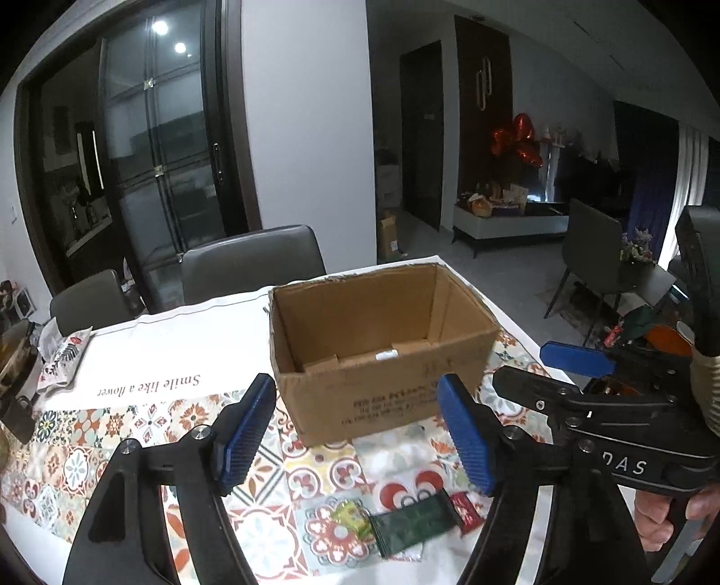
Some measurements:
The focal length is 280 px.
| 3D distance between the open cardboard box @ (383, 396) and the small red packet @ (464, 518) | 17 cm |
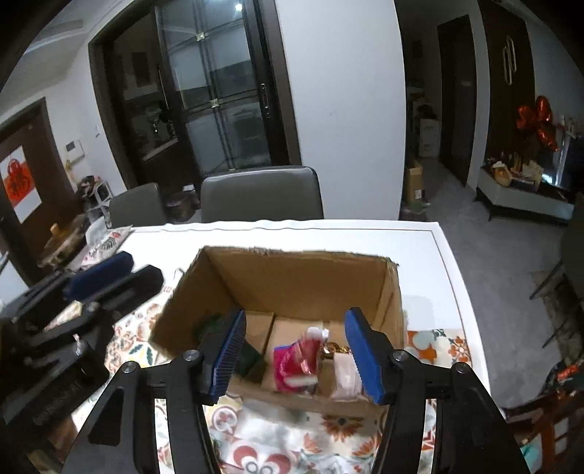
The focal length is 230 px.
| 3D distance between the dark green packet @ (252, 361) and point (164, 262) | 39 cm |
